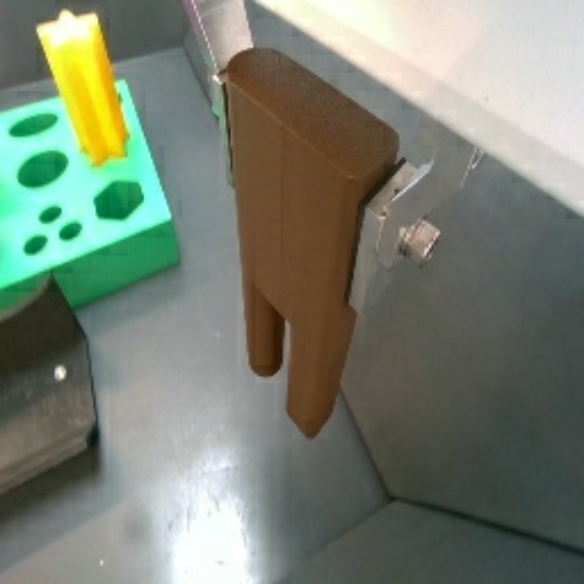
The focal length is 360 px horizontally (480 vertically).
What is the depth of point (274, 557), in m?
0.265
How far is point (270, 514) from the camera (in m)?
0.279
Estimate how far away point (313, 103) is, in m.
0.114
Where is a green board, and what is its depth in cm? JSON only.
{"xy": [101, 229], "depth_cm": 34.9}
